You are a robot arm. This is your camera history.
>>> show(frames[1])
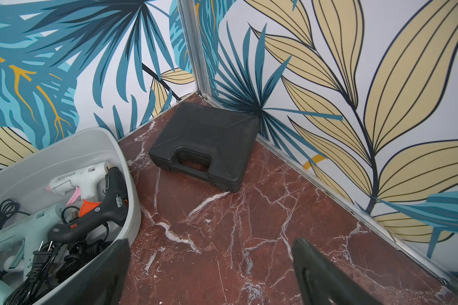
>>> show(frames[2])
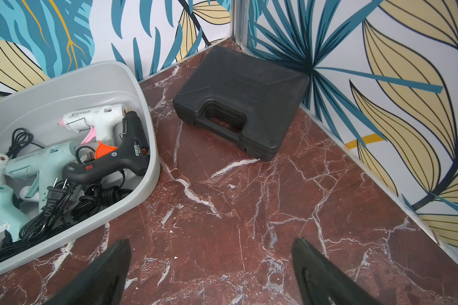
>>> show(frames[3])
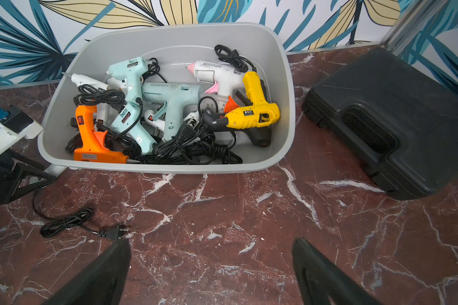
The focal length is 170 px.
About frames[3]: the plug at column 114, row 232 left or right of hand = left
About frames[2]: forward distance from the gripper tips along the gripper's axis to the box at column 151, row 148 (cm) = 19.3
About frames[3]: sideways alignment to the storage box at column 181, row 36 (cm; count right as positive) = -7.2
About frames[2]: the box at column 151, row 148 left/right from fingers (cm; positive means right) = -9.7
